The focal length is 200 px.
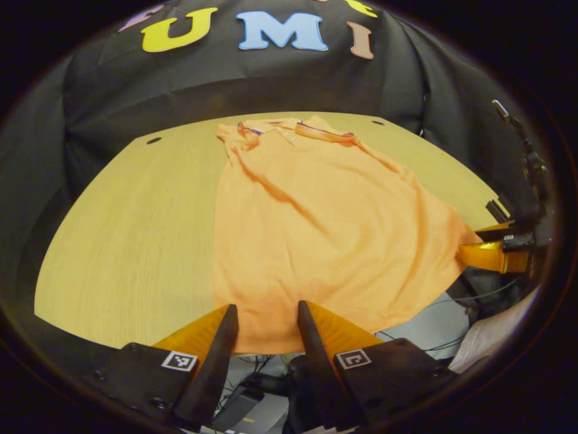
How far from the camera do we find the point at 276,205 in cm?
24.3

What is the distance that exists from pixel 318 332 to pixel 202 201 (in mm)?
233

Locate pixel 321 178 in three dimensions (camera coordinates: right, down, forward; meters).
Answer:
(0.052, -0.068, 0.296)

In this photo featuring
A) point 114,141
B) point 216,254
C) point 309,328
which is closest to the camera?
point 309,328

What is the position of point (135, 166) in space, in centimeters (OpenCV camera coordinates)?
(-37.7, -15.0, 35.1)

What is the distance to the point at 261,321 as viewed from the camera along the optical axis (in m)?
0.133

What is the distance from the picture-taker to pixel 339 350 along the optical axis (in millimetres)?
71

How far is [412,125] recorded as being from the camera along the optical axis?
0.879m

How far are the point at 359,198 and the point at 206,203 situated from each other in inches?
8.41

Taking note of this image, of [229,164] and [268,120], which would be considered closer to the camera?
[229,164]

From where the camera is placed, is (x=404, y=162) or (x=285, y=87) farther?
(x=285, y=87)

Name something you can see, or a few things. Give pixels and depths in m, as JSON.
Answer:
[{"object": "pale wooden counter", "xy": [135, 228], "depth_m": 0.201}, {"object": "orange short-sleeved polo shirt", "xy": [315, 222], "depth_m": 0.221}]

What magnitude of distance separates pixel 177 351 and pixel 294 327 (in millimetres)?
95

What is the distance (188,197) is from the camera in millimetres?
255

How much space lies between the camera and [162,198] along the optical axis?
0.833 feet

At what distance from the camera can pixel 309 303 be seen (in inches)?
5.37

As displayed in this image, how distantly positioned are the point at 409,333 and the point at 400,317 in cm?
76.9

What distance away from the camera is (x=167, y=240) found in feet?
0.630
